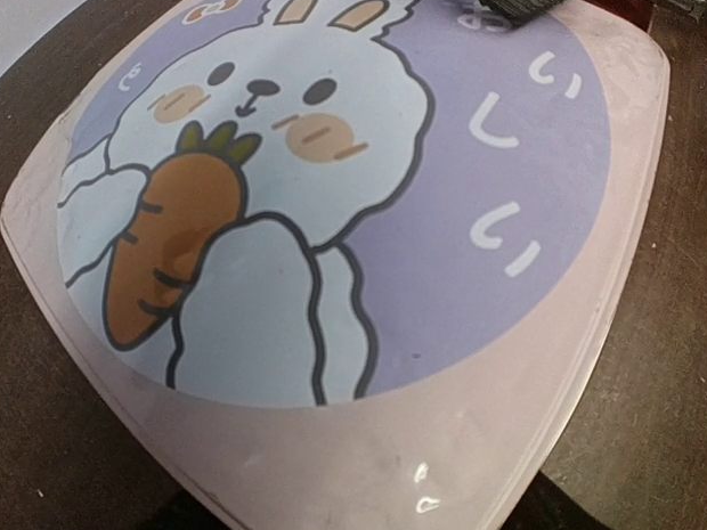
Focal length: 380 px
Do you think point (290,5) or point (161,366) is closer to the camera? Point (161,366)
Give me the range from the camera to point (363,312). Roughly 3 inches
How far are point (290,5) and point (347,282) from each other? Roughly 3 inches
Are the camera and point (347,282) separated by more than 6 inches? No
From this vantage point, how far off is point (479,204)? Roughly 3 inches
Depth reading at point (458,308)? Roughly 3 inches
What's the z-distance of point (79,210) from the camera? Roughly 3 inches
